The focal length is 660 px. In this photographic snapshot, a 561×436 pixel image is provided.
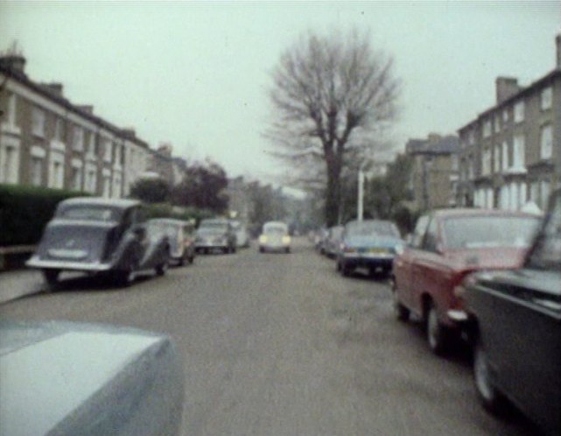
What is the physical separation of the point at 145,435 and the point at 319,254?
3457 cm

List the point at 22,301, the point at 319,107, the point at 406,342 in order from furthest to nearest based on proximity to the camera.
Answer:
the point at 319,107
the point at 22,301
the point at 406,342

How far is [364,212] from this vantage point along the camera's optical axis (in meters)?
59.2

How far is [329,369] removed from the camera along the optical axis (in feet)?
21.5

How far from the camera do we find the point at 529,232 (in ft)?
25.1

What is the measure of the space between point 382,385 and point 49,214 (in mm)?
15130

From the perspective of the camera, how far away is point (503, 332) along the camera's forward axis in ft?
14.4

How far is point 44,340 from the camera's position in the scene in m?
2.60

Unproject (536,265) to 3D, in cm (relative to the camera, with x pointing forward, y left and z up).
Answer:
(448, -173, -32)

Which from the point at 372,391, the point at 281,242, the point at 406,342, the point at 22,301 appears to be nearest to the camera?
the point at 372,391

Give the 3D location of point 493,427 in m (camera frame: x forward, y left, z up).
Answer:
(4.76, -1.52, -1.50)

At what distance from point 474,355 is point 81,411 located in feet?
13.6

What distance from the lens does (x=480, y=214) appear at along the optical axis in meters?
8.08

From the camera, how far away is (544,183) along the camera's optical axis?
3428 cm

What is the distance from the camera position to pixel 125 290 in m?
13.9

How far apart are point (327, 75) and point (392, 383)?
3904 centimetres

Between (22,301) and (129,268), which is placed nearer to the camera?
(22,301)

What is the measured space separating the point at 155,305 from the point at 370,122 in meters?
35.7

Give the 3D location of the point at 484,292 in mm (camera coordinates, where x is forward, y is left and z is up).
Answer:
(4938, -1515, -556)

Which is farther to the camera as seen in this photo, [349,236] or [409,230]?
[409,230]

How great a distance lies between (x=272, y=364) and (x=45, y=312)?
5124 mm

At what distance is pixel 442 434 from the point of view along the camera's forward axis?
454cm

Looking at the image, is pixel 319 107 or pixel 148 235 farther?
pixel 319 107
